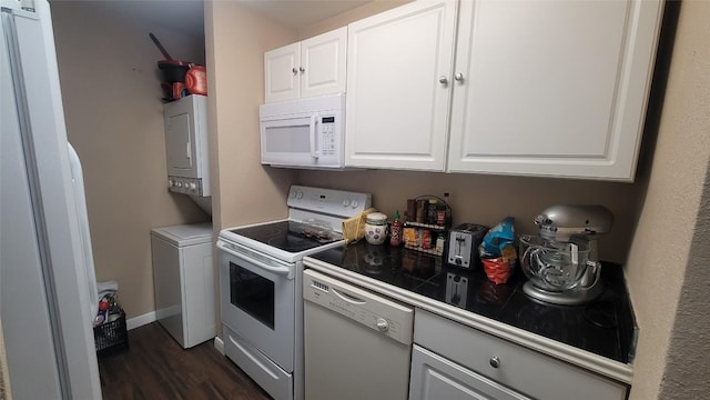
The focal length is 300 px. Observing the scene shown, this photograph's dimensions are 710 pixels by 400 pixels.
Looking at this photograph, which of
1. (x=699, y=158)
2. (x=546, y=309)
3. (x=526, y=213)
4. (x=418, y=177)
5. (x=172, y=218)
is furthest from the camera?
(x=172, y=218)

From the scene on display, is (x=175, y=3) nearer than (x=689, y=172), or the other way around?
(x=689, y=172)

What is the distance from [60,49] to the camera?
198 cm

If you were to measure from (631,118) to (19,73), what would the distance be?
1.68 meters

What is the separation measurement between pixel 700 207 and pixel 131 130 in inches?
115

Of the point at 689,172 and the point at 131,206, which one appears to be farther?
the point at 131,206

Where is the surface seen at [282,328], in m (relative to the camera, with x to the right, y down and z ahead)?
(-0.38, 0.66, 1.57)

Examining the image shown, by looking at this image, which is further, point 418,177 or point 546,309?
point 418,177

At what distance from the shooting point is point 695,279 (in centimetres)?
48

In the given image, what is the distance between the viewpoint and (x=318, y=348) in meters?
1.48

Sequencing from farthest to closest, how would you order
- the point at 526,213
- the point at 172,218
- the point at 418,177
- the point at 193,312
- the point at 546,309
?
1. the point at 172,218
2. the point at 193,312
3. the point at 418,177
4. the point at 526,213
5. the point at 546,309

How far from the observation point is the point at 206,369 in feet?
6.51

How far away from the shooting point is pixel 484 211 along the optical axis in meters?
1.58

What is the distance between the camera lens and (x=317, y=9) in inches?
75.9

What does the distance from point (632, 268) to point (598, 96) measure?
60 cm

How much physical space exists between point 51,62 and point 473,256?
1.57 m

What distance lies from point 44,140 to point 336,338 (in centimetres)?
122

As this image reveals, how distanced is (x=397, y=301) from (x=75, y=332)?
1.02m

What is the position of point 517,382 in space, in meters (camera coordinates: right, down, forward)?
(0.49, 0.55, 0.92)

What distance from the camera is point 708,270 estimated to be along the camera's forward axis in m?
0.47

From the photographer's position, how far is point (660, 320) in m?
0.58

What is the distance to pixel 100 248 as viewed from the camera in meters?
2.25

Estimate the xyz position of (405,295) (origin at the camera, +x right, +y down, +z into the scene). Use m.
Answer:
(0.19, 0.36, 1.16)
